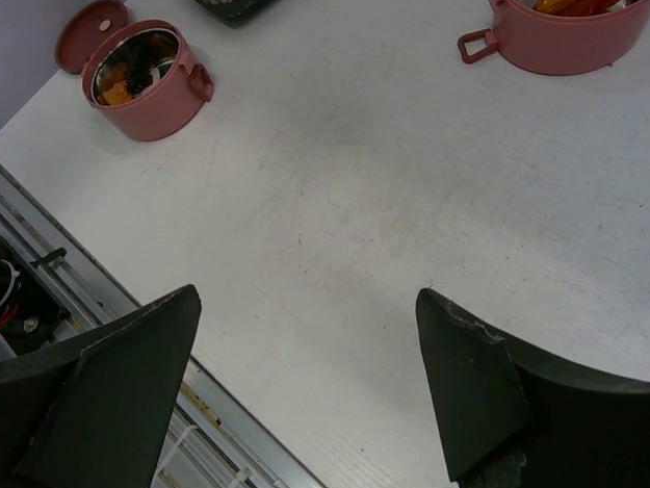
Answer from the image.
Of the surface at (79, 117) and the surface at (282, 268), the more remote from the camera is the surface at (79, 117).
Seen from the camera, the surface at (289, 200) lies at a depth of 444 millimetres.
Between the surface at (49, 246) and the surface at (281, 461), the one that lies farther from the camera is the surface at (49, 246).
Between the surface at (309, 362) and the surface at (524, 460), the lens is nearest to the surface at (524, 460).
The segment joining the surface at (309, 362) and the surface at (49, 246) has a length of 394 millimetres.
